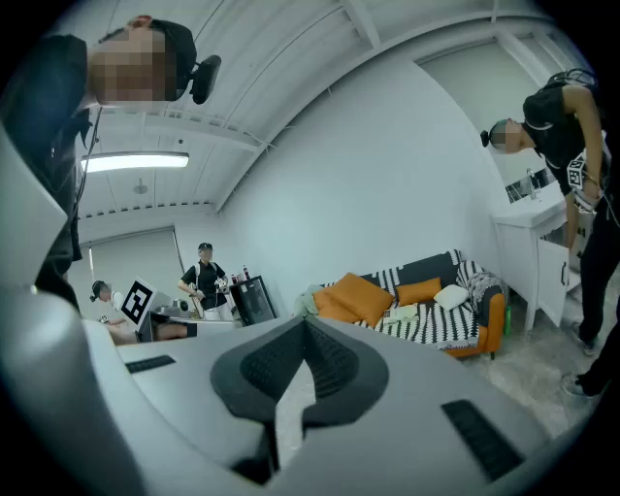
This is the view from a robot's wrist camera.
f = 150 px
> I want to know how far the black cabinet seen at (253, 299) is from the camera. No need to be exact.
Approx. 2.1 meters.
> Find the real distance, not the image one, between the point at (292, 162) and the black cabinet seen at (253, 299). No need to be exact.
Approx. 2.1 meters.
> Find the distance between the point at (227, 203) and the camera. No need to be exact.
Approx. 3.0 meters.
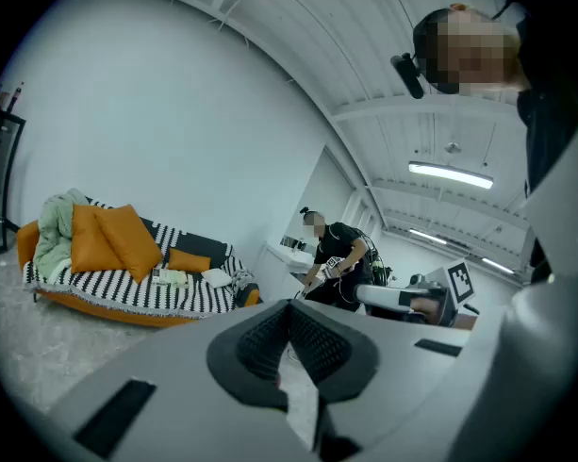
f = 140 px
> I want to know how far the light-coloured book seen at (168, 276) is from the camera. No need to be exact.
Approx. 0.8 meters.
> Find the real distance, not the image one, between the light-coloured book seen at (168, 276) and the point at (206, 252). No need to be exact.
Approx. 0.5 meters.
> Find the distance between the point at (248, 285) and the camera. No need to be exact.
Approx. 1.1 meters.
